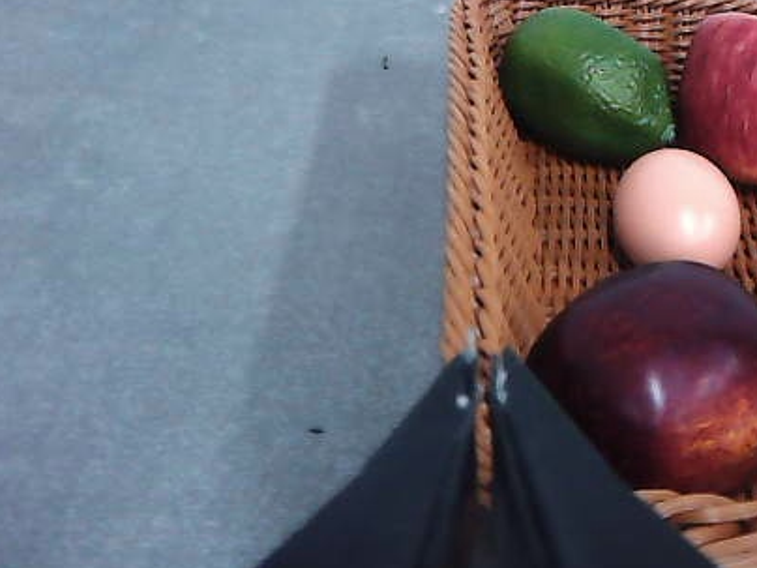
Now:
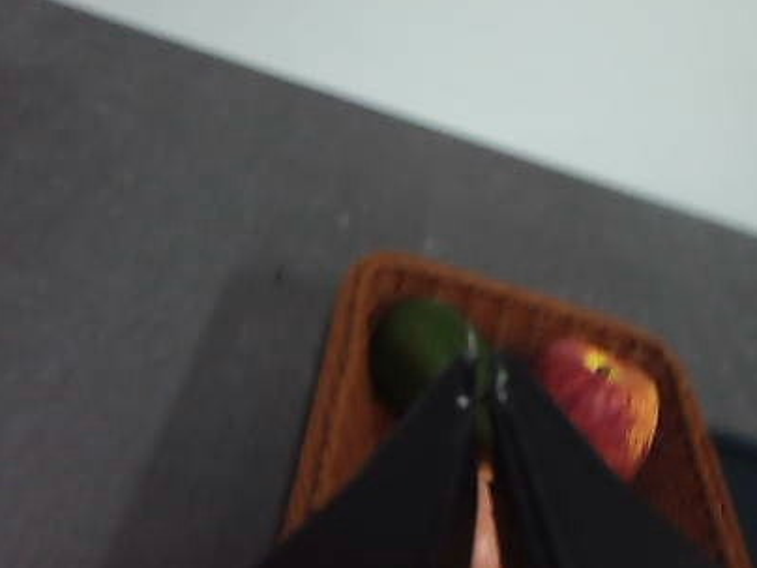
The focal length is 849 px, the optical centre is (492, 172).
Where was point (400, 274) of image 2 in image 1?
[511, 0]
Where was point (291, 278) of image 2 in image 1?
[398, 62]
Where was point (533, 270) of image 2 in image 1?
hidden
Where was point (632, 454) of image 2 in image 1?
out of view
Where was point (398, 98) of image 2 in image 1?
out of view
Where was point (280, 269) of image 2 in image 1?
[384, 56]
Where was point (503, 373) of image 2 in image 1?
on the gripper
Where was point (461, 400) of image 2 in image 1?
on the gripper
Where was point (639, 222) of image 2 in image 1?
out of view
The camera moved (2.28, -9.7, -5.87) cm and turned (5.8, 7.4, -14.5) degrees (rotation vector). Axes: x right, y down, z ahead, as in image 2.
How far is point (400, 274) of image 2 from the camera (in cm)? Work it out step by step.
Match in image 1: (511, 0)
Lens distortion: small
Corrected for the turn = (511, 0) rotated by (-5.8, -7.4, 14.5) degrees = (434, 83)
Parallax in y = 83 − 274 = -191 px
Pixels from centre = 83 − 172 = -89 px
Depth = (focal length × move down − pixels from centre × move ahead) / parallax = (849 × (-9.7) − (-89) × (-5.87)) / (-191) = (-8235.3 − 522.43) / (-191) = -8757.73 / (-191) = 45.9 cm
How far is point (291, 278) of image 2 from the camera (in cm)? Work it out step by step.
Match in image 1: (398, 62)
Lens distortion: small
Corrected for the turn = (398, 62) rotated by (-5.8, -7.4, 14.5) degrees = (308, 112)
Parallax in y = 112 − 278 = -166 px
Pixels from centre = 112 − 172 = -60 px
Depth = (focal length × move down − pixels from centre × move ahead) / parallax = (849 × (-9.7) − (-60) × (-5.87)) / (-166) = (-8235.3 − 352.2) / (-166) = -8587.5 / (-166) = 51.7 cm
